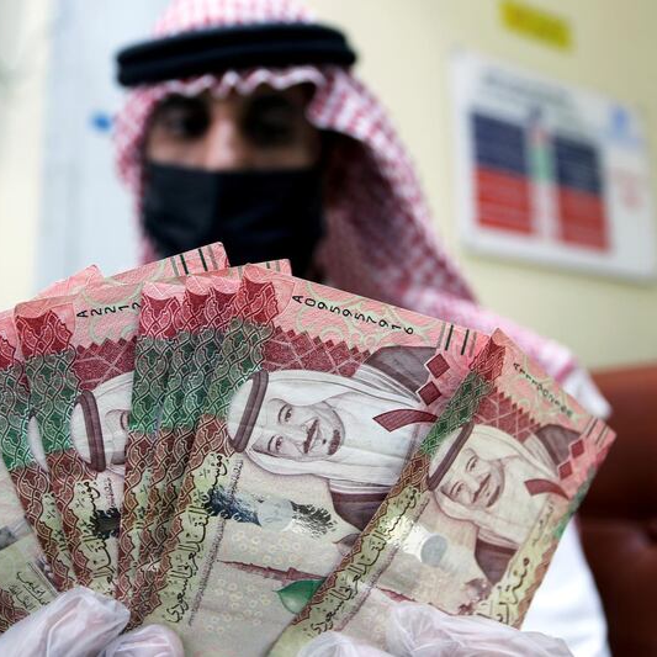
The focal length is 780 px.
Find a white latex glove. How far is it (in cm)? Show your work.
Position in the image: (83, 631)
Edge pixels: (4, 634), (176, 636)
Size in the image = √((176 - 4)² + (636 - 634)²) = 172 px
Physical size ≈ 5.6 cm
Depth = focal length × physical size / size in the image = 780 × 5.6 / 172 = 25.4 cm
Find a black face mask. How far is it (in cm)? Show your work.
Position in the image: (236, 212)
Edge pixels: (142, 204), (322, 221)
Size in the image = √((322 - 142)² + (221 - 204)²) = 181 px
Physical size ≈ 13.0 cm
Depth = focal length × physical size / size in the image = 780 × 13.0 / 181 = 56.0 cm
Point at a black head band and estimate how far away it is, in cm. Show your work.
Position in the image: (233, 51)
Edge pixels: (120, 63), (346, 41)
Size in the image = √((346 - 120)² + (63 - 41)²) = 227 px
Physical size ≈ 17.2 cm
Depth = focal length × physical size / size in the image = 780 × 17.2 / 227 = 59.1 cm
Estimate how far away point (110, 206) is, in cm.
77.8
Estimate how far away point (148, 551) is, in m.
0.257
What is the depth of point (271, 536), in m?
0.260
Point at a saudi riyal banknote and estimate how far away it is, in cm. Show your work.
Position in the image: (296, 452)
Edge pixels: (189, 648), (381, 305)
Size in the image = √((381 - 189)² + (648 - 305)²) = 393 px
Physical size ≈ 13.2 cm
Depth = focal length × physical size / size in the image = 780 × 13.2 / 393 = 26.2 cm
